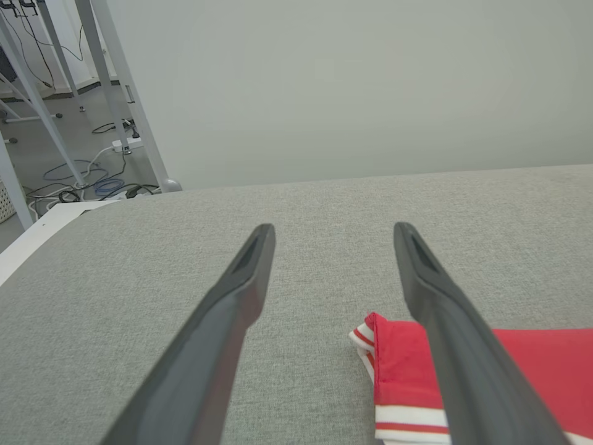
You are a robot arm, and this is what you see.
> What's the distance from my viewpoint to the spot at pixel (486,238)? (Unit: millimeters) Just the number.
294
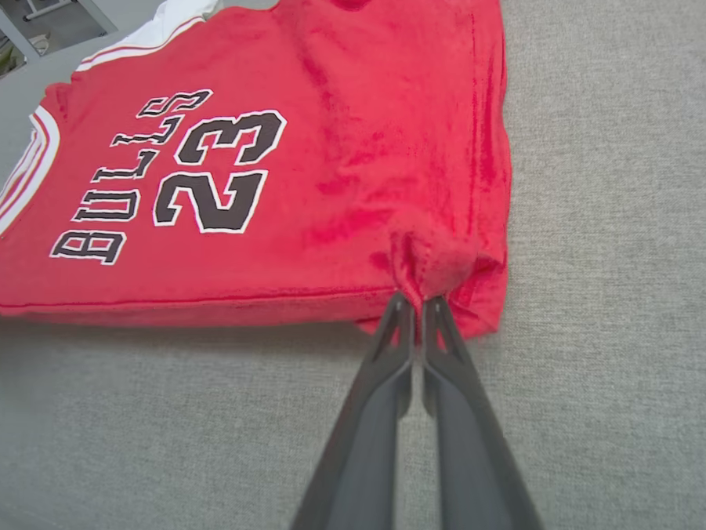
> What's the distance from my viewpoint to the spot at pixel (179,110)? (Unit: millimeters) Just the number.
307
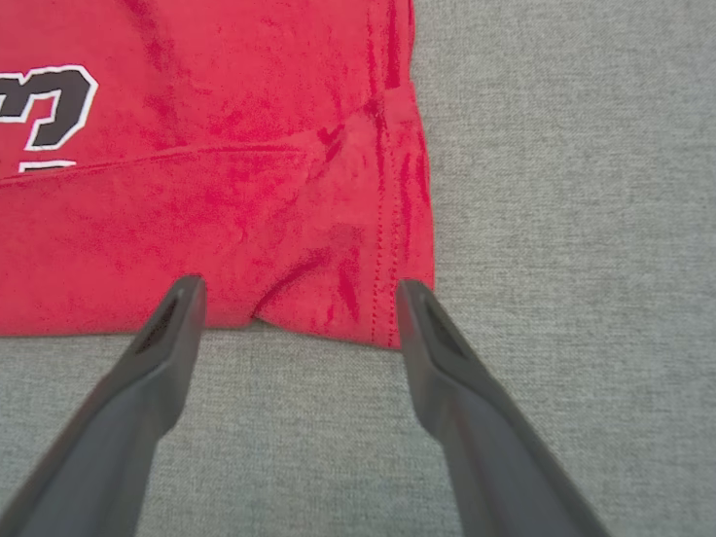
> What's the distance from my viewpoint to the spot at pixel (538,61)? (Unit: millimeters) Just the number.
188
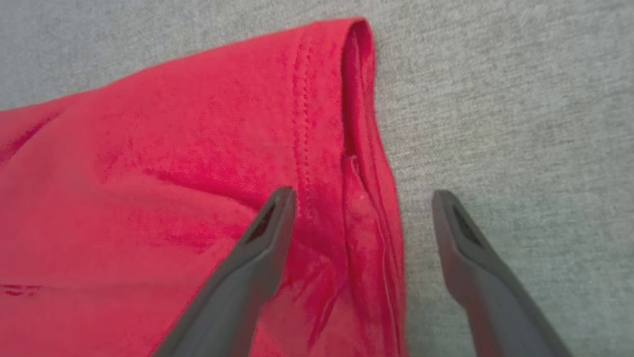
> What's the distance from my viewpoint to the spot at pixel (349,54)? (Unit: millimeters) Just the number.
110
